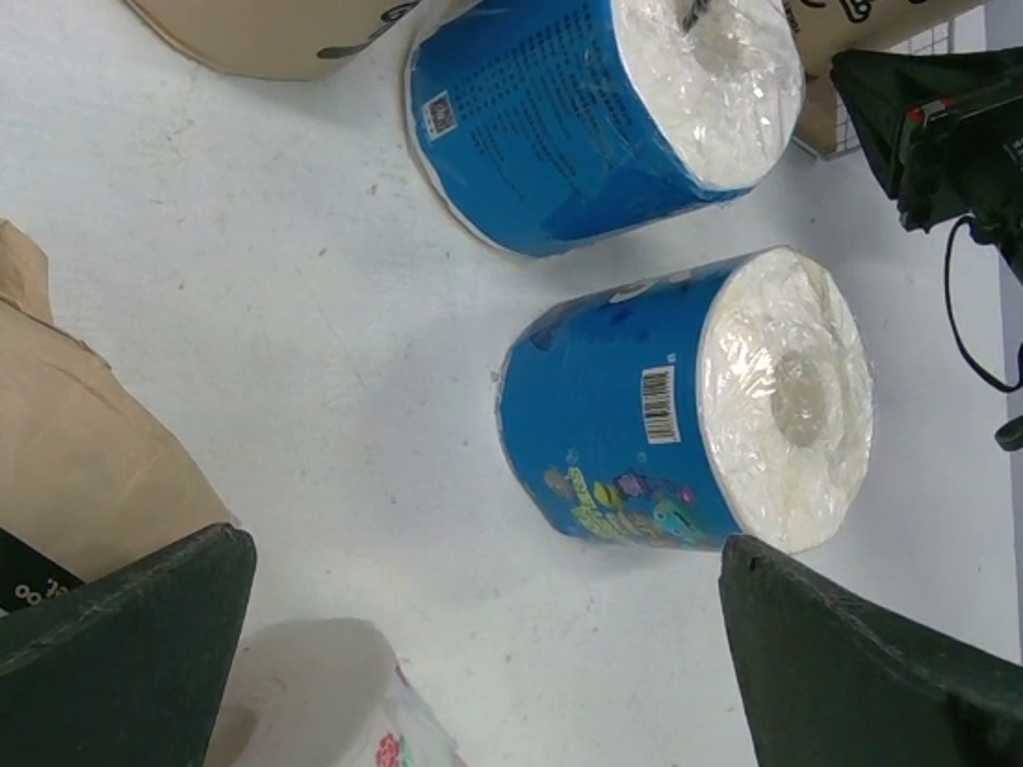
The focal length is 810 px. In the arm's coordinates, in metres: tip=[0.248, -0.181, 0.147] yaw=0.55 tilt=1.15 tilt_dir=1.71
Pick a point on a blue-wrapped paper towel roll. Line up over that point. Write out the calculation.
Blue-wrapped paper towel roll: at (604, 110)
Going straight down, the gripper lands at: (209, 543)
Offset right in the picture ≈ 0.081 m
Offset up in the picture ≈ 0.134 m
Picture right, in the arm's axes = (cos(yaw), sin(yaw)) = (cos(0.55), sin(0.55)) = (0.853, 0.523)
Picture up, in the arm's axes = (-sin(yaw), cos(yaw)) = (-0.523, 0.853)
Move = offset right × picture right + offset up × picture up = 0.081 × (0.853, 0.523) + 0.134 × (-0.523, 0.853) = (-0.001, 0.157) m
Goal = tip + move = (0.248, -0.181) + (-0.001, 0.157) = (0.247, -0.024) m
Distance to move = √((-0.001)² + 0.157²) = 0.157 m
Already lined up (within 0.02 m)? 0.157 ≥ 0.02, so no
